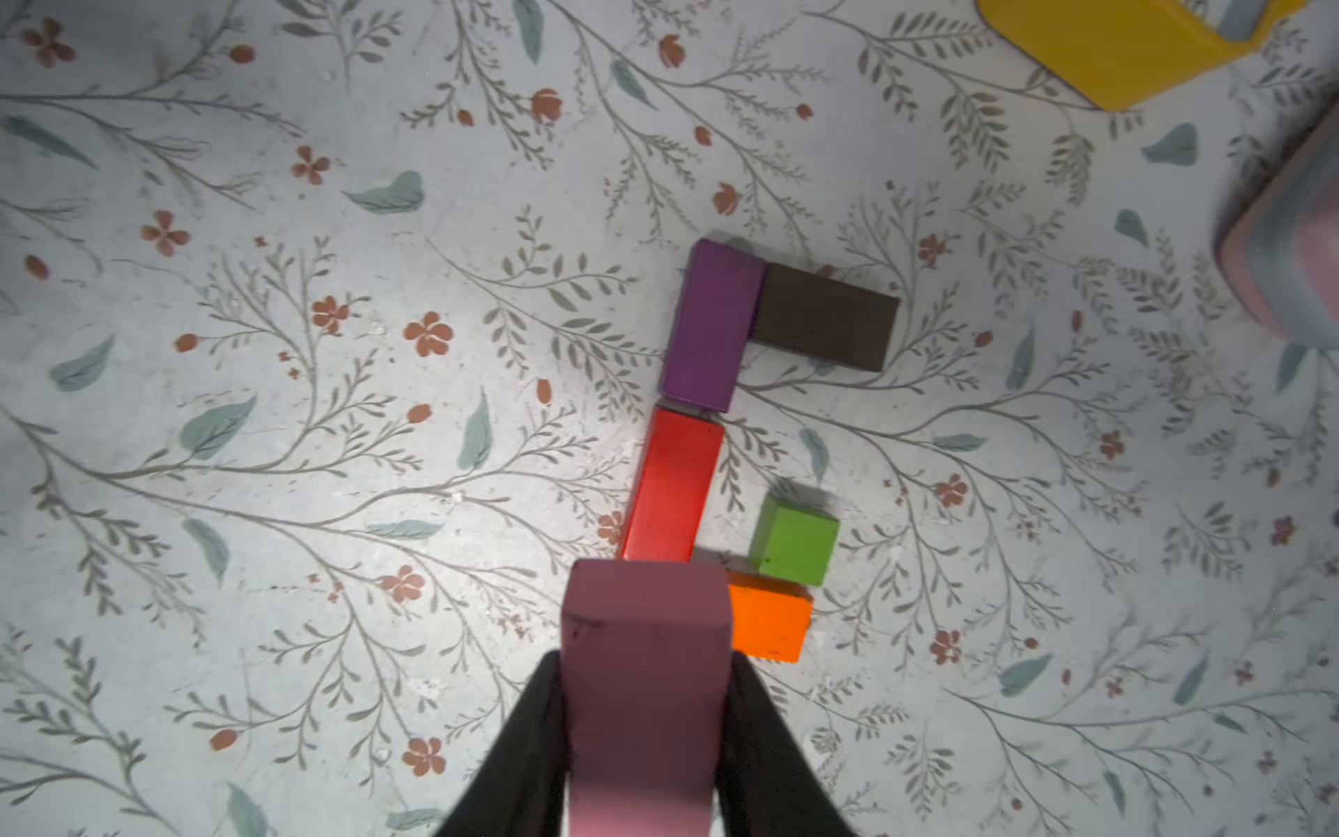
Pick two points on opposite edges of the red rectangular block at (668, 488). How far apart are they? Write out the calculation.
Actual size ~ 3.0 cm
Endpoints: (636, 480), (706, 499)
Size in the image = sqrt((706 - 636)**2 + (499 - 480)**2) = 73 px
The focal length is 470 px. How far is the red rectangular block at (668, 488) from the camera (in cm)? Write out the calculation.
Distance from the camera = focal length * actual size / size in the image = 470 * 3.0 / 73 = 19.3 cm
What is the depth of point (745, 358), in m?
0.20
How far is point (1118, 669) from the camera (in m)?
0.26
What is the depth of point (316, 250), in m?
0.17
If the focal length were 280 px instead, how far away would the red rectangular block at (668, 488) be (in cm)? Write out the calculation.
Distance from the camera = focal length * actual size / size in the image = 280 * 3.0 / 73 = 11.5 cm
